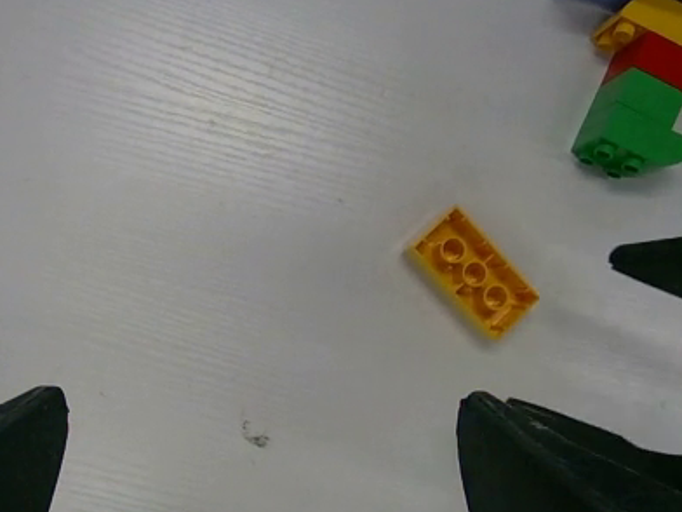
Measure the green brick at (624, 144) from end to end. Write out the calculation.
Actual span ≈ 4.6 cm
Edge pixels: (582, 124), (667, 164)
Span in the image = √((667 − 582)² + (164 − 124)²) = 94 px
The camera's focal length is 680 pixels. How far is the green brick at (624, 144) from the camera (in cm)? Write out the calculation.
Depth = focal length × actual span ÷ span in the image = 680 × 4.6 ÷ 94 = 33.3 cm
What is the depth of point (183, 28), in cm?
34.4
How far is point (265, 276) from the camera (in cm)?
34.9
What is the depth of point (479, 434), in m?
0.132
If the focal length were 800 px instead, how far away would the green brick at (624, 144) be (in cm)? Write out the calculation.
Depth = focal length × actual span ÷ span in the image = 800 × 4.6 ÷ 94 = 39.1 cm
